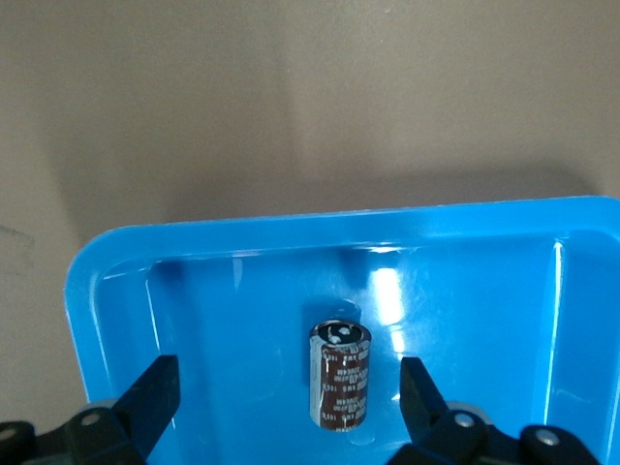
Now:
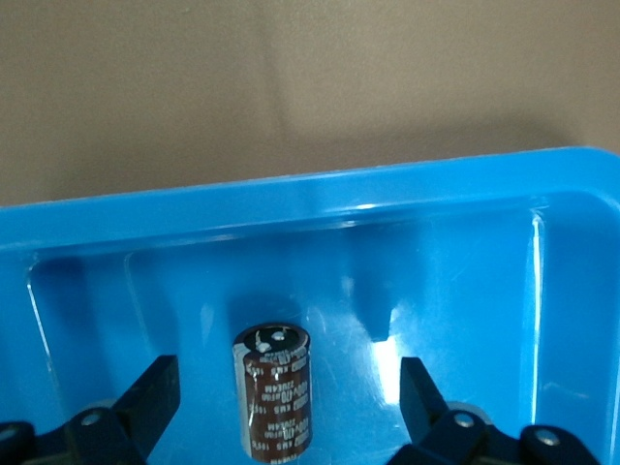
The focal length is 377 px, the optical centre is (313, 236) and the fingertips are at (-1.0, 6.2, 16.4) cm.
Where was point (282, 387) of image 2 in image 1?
[351, 371]
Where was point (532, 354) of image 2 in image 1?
[548, 359]
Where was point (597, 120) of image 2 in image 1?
[614, 168]
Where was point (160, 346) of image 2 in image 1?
[252, 335]
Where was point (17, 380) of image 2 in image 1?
[138, 357]
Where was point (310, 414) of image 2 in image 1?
[367, 394]
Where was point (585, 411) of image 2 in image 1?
[590, 412]
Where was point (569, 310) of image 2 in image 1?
[582, 324]
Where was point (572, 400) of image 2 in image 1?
[579, 402]
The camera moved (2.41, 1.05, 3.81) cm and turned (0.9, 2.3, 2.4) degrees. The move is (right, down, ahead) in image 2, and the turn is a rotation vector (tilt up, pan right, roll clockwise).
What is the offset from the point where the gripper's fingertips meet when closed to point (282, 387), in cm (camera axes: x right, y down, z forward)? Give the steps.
Same point in image 1: (351, 371)
Lens distortion: small
Without the rotation = (351, 371) rotated by (-0.9, -2.3, -2.4) degrees = (342, 376)
Shift in x = 342 - 282 = 60 px
Pixels from centre = 342 - 313 = 29 px
Depth = (focal length * move right - pixels from centre * move ahead) / shift = (377 * 2.41 - 29 * 3.81) / 60 = (908.57 - 110.49) / 60 = 798.08 / 60 = 13.3 cm
Right of the camera = (x - centre x) * depth / focal length = (282 - 313) * 13.3 / 377 = -1.1 cm
Down from the camera = (y - centre y) * depth / focal length = (387 - 236) * 13.3 / 377 = 5.3 cm
Offset = (right, down, depth) - fingertips = (-1.1, 5.3, 13.3) - (-1.0, 6.2, 16.4) = (-0.1, -0.9, -3.1) cm
Is that point where the fingertips would close? maybe
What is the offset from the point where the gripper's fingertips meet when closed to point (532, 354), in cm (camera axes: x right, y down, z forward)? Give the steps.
Same point in image 1: (548, 359)
Lens distortion: small
Without the rotation = (548, 359) rotated by (-0.9, -2.3, -2.4) degrees = (534, 353)
Shift in x = 534 - 532 = 2 px, too small to triangulate
Depth: about 17.0 cm
Right of the camera = (x - centre x) * depth / focal length = (532 - 313) * 17.0 / 377 = 9.9 cm
Down from the camera = (y - centre y) * depth / focal length = (354 - 236) * 17.0 / 377 = 5.3 cm
Offset = (right, down, depth) - fingertips = (9.9, 5.3, 17.0) - (-1.0, 6.2, 16.4) = (10.9, -0.9, 0.6) cm
Is that point where the fingertips would close? no
